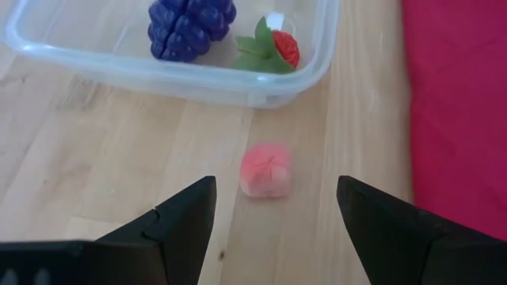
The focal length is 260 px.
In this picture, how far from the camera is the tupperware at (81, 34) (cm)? It's roughly 20.0 cm from the lens.
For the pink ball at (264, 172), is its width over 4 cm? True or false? False.
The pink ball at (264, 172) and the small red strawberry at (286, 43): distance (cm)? 8.0 cm or so.
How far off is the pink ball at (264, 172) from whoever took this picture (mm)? The pink ball at (264, 172) sits about 128 mm away.
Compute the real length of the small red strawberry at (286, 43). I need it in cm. 2.3 cm or so.
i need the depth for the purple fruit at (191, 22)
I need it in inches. Depth: 6.0 in.
